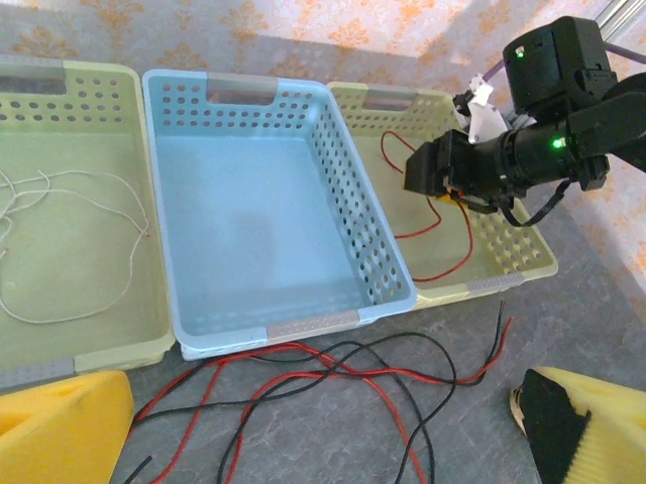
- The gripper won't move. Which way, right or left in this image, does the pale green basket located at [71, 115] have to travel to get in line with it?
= right
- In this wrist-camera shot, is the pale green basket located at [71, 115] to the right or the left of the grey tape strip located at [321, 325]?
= left
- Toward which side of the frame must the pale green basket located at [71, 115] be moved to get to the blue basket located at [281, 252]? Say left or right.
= right
